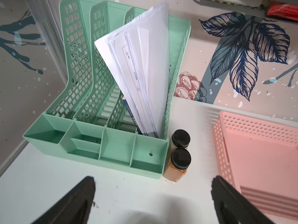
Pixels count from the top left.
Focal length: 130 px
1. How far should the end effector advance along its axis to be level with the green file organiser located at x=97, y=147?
0.187 m
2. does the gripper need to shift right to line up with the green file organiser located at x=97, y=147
no
